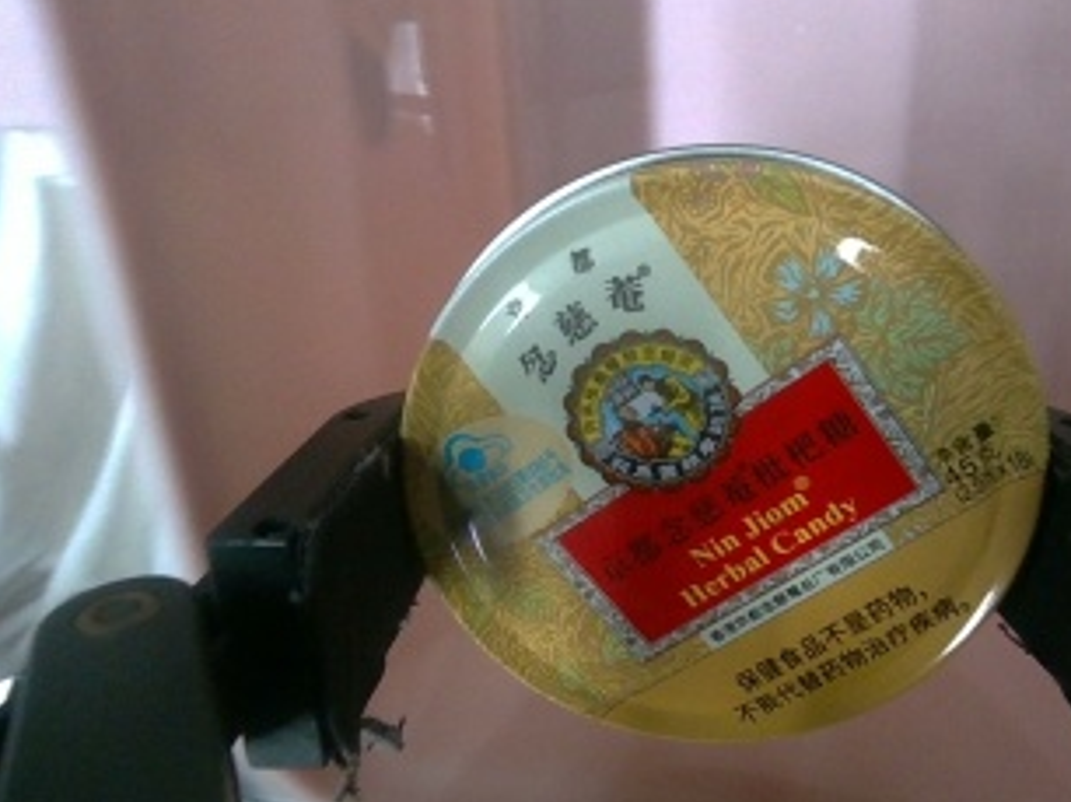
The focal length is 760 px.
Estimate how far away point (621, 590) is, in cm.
8.4
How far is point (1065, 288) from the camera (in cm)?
18.4
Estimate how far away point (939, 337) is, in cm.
7.5
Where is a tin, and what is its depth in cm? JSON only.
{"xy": [726, 443], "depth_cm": 7.9}
